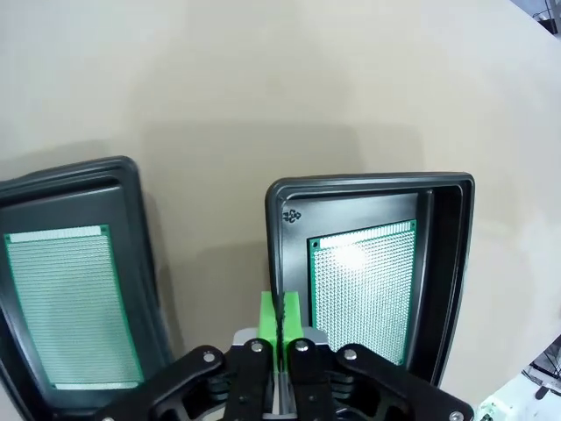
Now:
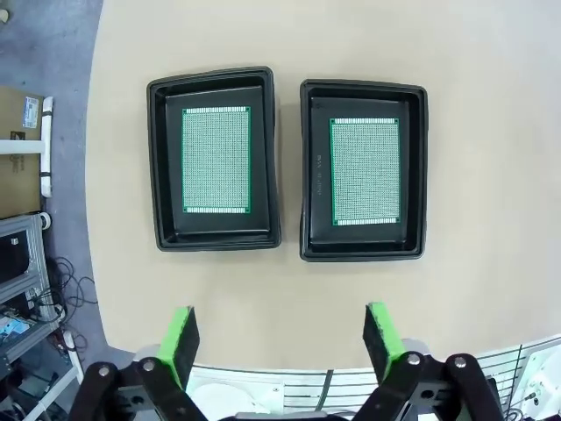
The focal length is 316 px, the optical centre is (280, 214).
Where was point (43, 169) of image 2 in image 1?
out of view
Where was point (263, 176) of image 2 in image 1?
[151, 332]
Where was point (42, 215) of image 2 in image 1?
out of view
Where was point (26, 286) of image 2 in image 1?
out of view
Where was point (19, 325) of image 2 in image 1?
out of view
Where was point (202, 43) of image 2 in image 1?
[25, 107]
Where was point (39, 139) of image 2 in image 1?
out of view
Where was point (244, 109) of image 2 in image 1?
[98, 230]
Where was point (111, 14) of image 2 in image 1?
out of view
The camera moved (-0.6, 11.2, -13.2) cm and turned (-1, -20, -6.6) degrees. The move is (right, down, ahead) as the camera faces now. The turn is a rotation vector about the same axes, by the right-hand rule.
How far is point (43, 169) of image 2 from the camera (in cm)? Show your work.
Match in image 1: out of view, so can't triangulate
Depth ≈ 119.6 cm
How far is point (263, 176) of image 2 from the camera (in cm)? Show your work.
Match in image 1: (151, 332)
Lens distortion: too large to triangulate
Depth ≈ 34.6 cm
